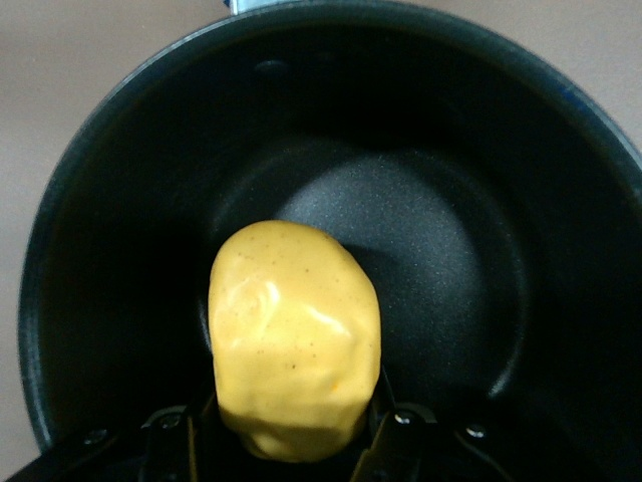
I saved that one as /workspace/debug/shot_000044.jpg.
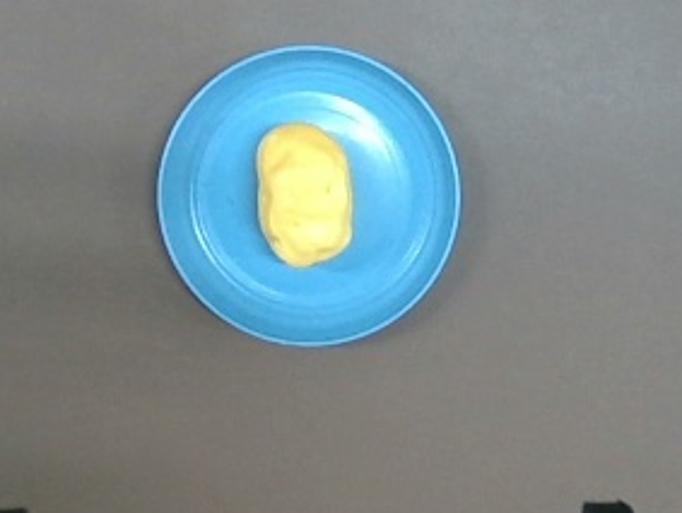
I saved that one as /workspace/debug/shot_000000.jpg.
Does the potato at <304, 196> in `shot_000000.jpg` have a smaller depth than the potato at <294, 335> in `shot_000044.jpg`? Nope.
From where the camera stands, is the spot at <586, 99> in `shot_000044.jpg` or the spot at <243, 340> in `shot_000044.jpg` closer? The spot at <586, 99> in `shot_000044.jpg`.
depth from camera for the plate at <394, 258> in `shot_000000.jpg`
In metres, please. Approximately 0.629 m.
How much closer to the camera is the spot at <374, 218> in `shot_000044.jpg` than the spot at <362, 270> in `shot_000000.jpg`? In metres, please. 0.460 m.
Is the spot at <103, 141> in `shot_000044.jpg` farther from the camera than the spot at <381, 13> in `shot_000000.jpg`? Nope.
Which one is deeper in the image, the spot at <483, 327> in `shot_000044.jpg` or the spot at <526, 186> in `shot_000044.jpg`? The spot at <483, 327> in `shot_000044.jpg`.
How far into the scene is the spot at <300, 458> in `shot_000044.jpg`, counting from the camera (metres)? Approximately 0.136 m.
